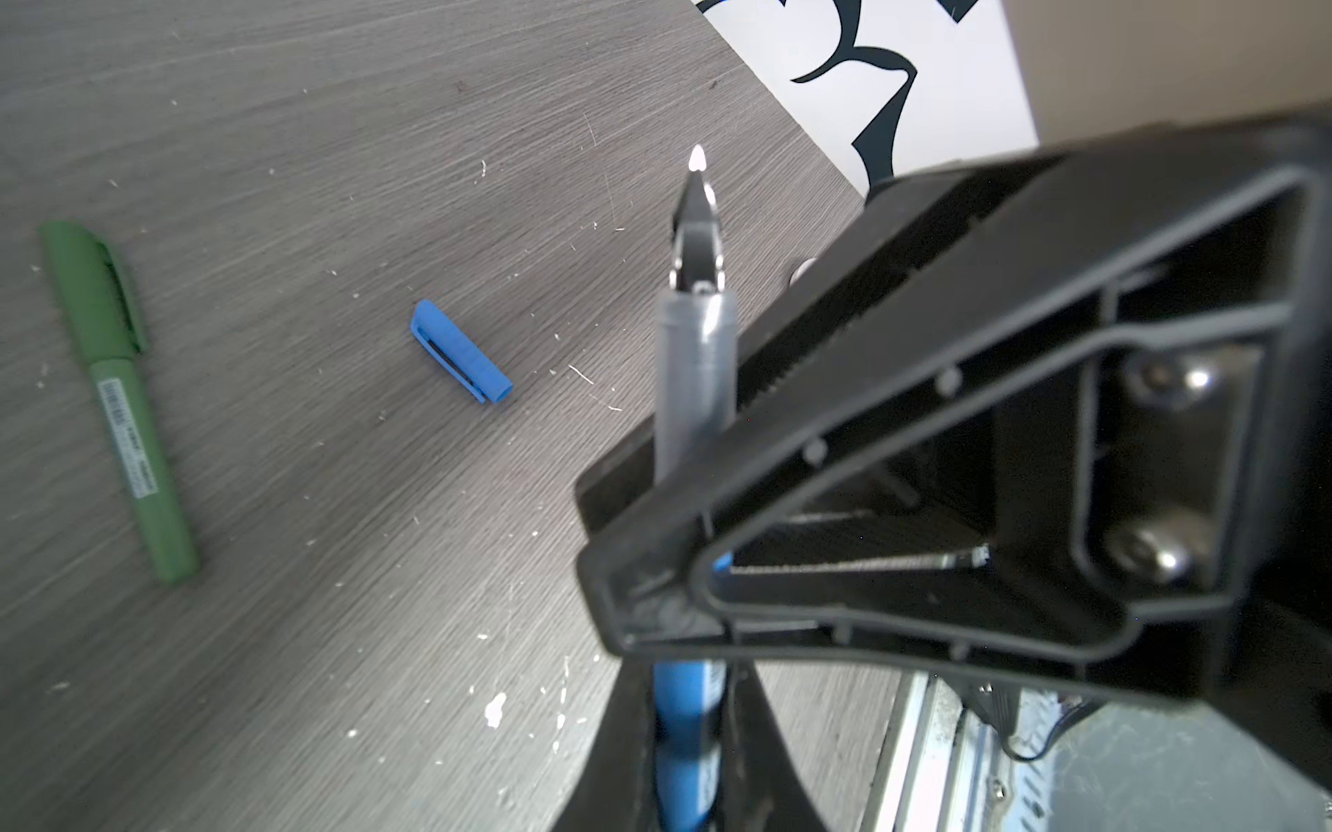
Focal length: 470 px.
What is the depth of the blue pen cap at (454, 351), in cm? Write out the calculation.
Real size ≈ 5.8 cm
Endpoints: (414, 311), (502, 399)
Size in pixels = √((502 - 414)² + (399 - 311)²) = 124 px
Depth = focal length × real size / size in pixels = 470 × 5.8 / 124 = 22.0 cm
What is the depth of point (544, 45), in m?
0.351
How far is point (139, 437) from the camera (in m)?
0.166
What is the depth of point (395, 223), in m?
0.248
